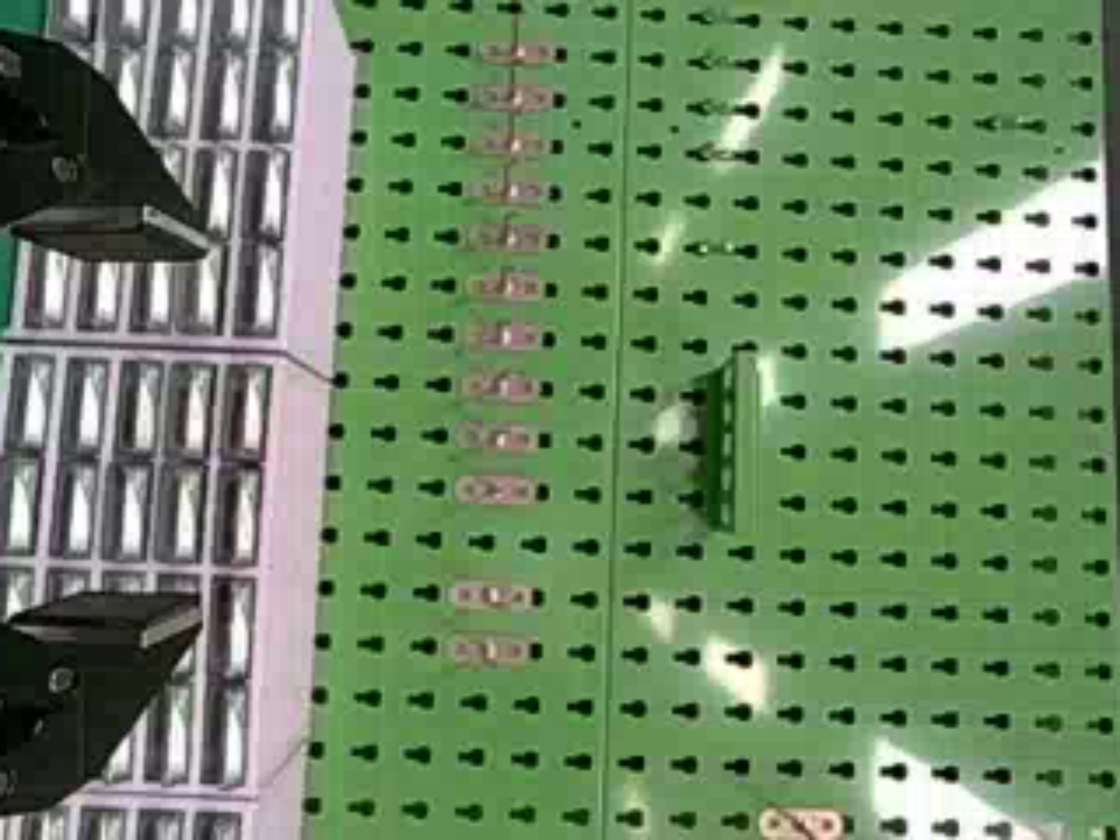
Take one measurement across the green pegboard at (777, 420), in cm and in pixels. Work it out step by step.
Actual size ~ 77.0 cm
Edge pixels: (337, 420), (1111, 420)
Apparent size = 1111 - 337 = 774 px
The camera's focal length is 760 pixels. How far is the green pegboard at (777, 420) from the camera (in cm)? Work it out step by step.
Depth = focal length * actual size / apparent size = 760 * 77.0 / 774 = 75.6 cm
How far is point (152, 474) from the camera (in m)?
0.568
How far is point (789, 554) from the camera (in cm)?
74.1
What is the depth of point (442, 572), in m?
0.725
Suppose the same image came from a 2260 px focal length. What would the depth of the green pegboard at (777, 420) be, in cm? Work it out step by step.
Depth = focal length * actual size / apparent size = 2260 * 77.0 / 774 = 224.8 cm
